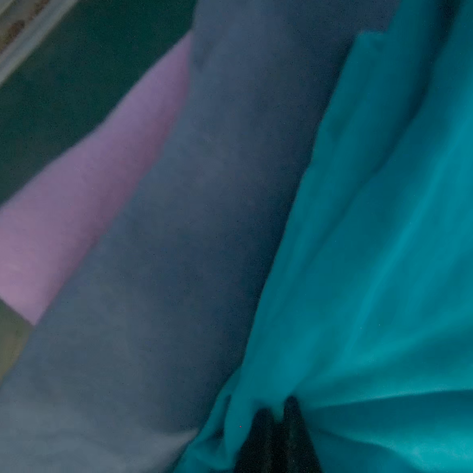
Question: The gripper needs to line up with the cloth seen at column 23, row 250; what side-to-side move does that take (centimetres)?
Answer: 8.5 centimeters to the left

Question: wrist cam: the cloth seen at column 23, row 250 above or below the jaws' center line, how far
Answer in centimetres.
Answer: 4.4 centimeters up

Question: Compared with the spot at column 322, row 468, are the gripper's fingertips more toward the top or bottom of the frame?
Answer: top

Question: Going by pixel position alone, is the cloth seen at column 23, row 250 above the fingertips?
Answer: yes

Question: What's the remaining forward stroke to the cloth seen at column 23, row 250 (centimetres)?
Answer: 2.0 centimeters

